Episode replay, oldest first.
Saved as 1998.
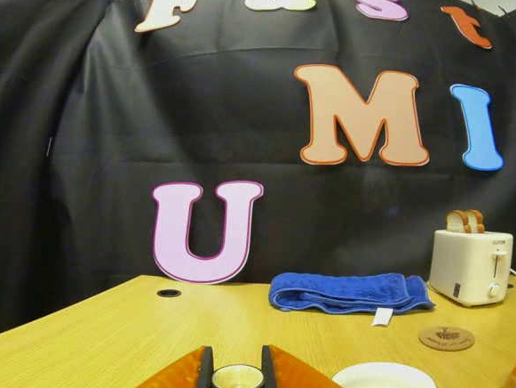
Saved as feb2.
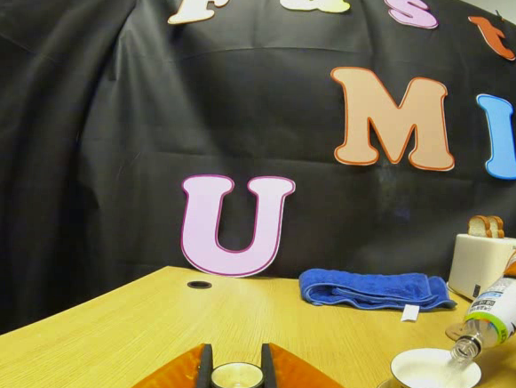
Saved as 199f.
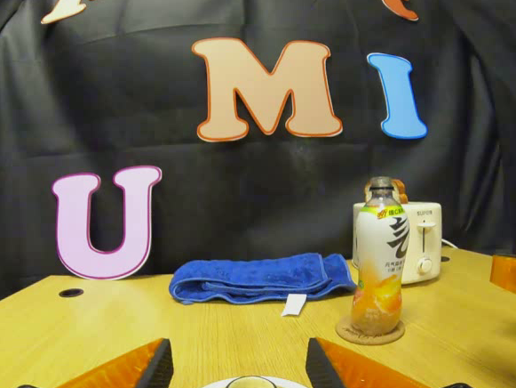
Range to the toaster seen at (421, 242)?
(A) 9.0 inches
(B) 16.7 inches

(B) 16.7 inches

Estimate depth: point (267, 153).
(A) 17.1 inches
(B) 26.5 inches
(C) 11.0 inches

(B) 26.5 inches

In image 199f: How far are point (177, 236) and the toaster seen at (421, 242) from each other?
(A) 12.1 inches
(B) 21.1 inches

(B) 21.1 inches

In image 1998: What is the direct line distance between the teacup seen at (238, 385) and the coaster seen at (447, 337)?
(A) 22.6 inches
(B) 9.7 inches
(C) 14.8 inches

(C) 14.8 inches

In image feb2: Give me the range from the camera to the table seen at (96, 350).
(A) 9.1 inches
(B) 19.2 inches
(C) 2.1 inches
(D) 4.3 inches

(A) 9.1 inches

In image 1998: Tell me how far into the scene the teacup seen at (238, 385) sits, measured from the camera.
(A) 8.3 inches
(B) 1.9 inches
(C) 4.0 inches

(C) 4.0 inches

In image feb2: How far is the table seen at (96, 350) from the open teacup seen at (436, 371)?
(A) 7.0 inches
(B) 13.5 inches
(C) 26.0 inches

(B) 13.5 inches

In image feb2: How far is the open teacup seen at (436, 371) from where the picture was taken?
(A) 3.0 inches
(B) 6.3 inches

(B) 6.3 inches

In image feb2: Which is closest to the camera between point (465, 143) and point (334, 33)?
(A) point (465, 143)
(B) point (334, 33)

(A) point (465, 143)

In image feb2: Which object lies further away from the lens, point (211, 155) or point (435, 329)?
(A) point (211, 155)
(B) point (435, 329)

(A) point (211, 155)

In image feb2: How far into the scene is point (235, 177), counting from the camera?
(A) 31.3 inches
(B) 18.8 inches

(A) 31.3 inches

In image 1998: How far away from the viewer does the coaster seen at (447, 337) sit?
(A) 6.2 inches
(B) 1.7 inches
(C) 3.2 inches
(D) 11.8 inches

(D) 11.8 inches

